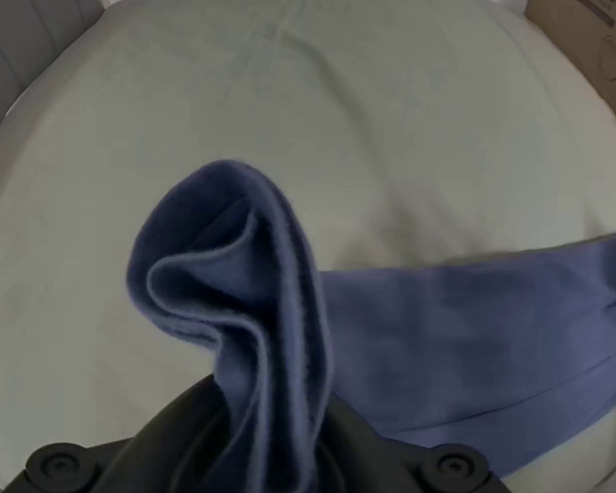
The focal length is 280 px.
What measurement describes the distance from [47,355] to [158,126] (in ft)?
0.850

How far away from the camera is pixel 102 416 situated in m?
0.147

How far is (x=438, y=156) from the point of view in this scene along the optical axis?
255 millimetres

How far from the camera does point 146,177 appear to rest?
0.233m

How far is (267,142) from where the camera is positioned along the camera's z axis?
0.826 feet

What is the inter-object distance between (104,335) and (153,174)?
0.154m

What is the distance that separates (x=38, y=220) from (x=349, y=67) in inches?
16.21

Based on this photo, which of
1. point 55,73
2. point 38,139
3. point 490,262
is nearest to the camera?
point 490,262

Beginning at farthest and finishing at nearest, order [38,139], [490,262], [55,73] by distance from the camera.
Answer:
[55,73] > [38,139] > [490,262]

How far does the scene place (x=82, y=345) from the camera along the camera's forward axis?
16.6 cm

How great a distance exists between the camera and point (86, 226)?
0.209m

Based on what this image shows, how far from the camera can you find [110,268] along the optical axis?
195 millimetres

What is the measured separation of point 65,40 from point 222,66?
616 millimetres

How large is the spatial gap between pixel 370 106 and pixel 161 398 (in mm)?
327

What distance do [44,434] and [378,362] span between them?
0.266 metres

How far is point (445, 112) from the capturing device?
28.3 centimetres

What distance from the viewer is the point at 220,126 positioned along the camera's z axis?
0.850 ft

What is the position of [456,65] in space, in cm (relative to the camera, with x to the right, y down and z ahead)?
(23.4, -25.9, 33.2)

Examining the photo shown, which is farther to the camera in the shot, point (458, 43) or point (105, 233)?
point (458, 43)

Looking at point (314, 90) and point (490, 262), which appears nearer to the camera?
point (490, 262)

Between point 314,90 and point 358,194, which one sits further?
point 314,90

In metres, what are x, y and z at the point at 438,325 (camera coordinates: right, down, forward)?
(0.086, 0.051, 0.171)

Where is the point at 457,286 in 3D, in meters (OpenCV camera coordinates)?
(0.105, 0.029, 0.183)
